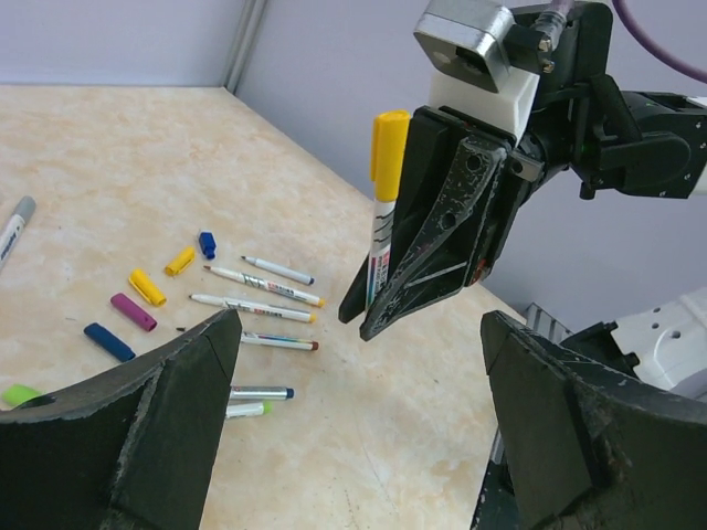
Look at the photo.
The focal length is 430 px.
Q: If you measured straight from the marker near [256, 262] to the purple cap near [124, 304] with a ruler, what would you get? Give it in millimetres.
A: 156 millimetres.
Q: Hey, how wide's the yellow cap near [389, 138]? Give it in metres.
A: 0.014 metres.
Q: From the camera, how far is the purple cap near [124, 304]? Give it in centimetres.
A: 36.2 centimetres.
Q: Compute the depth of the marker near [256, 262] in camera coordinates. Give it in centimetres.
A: 49.0 centimetres.
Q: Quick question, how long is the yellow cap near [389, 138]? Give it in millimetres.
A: 40 millimetres.
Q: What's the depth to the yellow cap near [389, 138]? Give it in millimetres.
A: 175 millimetres.
